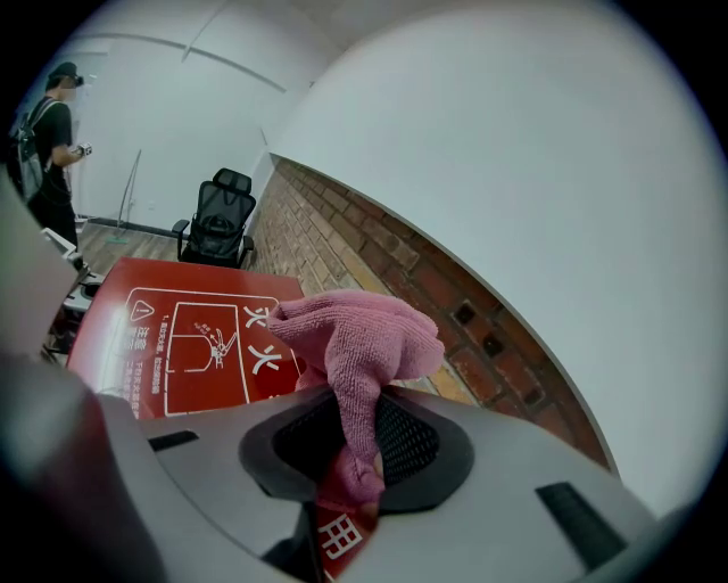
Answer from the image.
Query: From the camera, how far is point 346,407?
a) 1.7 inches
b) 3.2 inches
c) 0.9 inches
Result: b
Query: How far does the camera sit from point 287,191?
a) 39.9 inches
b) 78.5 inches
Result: a
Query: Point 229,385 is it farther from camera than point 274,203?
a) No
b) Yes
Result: a
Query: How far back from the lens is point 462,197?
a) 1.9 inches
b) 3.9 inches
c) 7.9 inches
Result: c
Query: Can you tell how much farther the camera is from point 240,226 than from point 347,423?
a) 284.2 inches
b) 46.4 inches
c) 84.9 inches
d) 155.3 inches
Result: b
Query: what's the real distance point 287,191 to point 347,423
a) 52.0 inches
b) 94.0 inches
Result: a
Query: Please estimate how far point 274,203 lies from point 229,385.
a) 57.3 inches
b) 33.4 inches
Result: a
